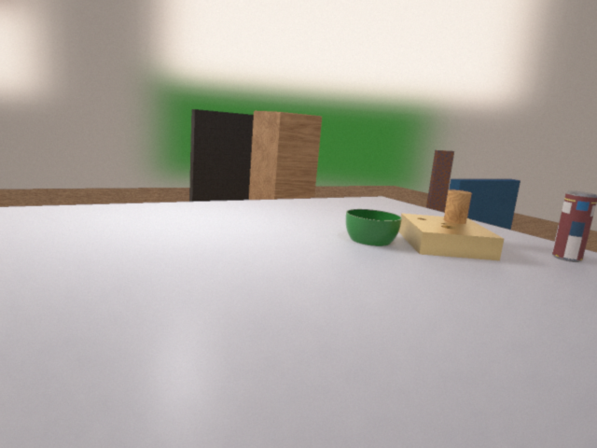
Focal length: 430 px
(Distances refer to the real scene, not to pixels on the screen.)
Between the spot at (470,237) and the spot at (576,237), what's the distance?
22 cm
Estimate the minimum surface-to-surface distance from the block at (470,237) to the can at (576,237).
13 cm
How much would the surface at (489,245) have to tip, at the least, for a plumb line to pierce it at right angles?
90 degrees
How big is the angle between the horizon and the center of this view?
13 degrees
